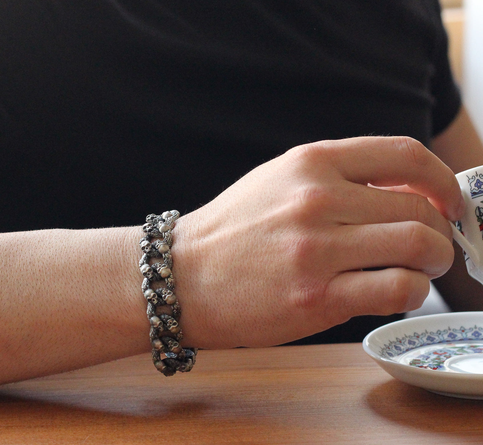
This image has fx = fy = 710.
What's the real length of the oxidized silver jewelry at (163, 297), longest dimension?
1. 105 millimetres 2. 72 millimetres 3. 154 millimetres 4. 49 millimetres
2
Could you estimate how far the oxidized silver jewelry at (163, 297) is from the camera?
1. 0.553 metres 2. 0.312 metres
2
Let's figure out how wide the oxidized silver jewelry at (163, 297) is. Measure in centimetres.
1.3 centimetres
